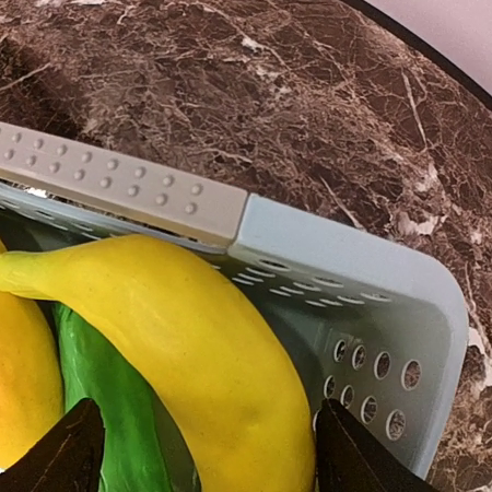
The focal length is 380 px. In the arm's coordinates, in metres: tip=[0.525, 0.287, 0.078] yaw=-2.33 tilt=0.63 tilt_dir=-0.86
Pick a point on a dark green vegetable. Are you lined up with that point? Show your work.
Dark green vegetable: pixel (95, 371)
Going straight down, the gripper lands at: (209, 420)
Gap right in the image ~ -0.035 m
Gap up in the image ~ 0.011 m
Image right, in the arm's axes = (cos(yaw), sin(yaw)) = (cos(-2.33), sin(-2.33)) = (-0.688, -0.725)
Image up, in the arm's axes = (-sin(yaw), cos(yaw)) = (0.725, -0.688)
Move = gap right * image right + gap up * image up = -0.035 * (-0.688, -0.725) + 0.011 * (0.725, -0.688) = (0.032, 0.018) m
New position = tip + move = (0.525, 0.287) + (0.032, 0.018) = (0.557, 0.305) m
Distance to move = sqrt(0.032**2 + 0.018**2) = 0.037 m
Lined up (within 0.02 m)? 0.037 >= 0.02, so no
